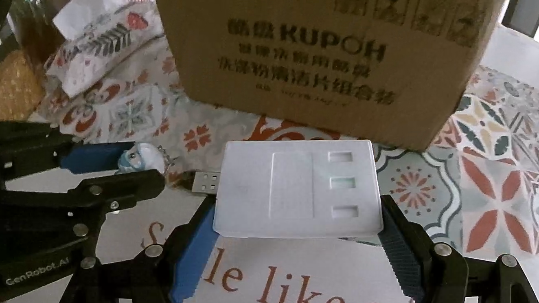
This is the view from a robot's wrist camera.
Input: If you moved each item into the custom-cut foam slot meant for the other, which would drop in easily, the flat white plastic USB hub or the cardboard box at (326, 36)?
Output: the flat white plastic USB hub
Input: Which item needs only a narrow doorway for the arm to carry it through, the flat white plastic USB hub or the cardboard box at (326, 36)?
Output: the flat white plastic USB hub
